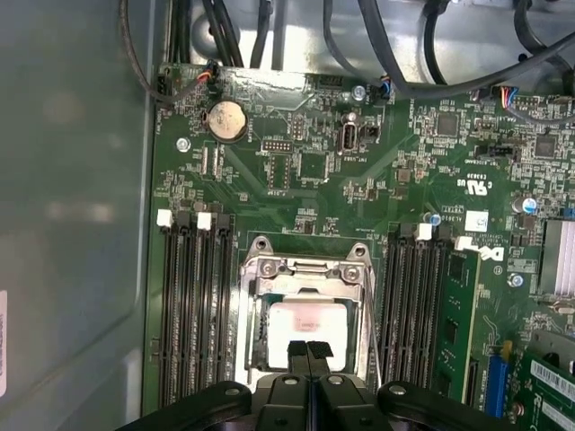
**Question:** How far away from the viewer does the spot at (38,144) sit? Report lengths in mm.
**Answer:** 105 millimeters.

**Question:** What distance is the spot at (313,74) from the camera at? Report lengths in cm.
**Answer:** 19.7 centimeters.

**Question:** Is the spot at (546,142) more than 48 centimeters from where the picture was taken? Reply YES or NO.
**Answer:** NO.

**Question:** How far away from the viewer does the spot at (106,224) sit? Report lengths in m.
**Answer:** 0.154 meters.

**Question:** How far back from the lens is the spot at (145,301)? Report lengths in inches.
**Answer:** 8.0 inches.

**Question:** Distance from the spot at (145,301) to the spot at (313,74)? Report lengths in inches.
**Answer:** 6.3 inches.

